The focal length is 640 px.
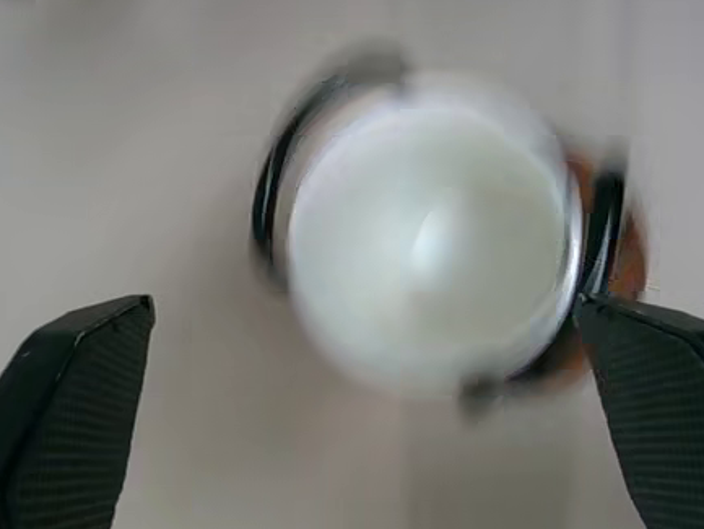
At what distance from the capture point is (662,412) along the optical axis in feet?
0.275

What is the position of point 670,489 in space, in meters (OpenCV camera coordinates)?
(0.039, 0.028, 0.082)

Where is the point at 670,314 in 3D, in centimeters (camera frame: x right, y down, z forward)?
(4.3, 0.7, 9.0)

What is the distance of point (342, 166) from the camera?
0.186 meters

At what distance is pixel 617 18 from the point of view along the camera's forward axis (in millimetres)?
248

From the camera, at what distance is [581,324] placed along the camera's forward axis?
109mm

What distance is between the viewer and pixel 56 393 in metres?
0.064

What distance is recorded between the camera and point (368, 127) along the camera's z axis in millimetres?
184

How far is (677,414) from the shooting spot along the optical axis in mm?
81

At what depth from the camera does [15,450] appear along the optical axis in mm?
58

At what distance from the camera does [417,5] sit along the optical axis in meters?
0.274
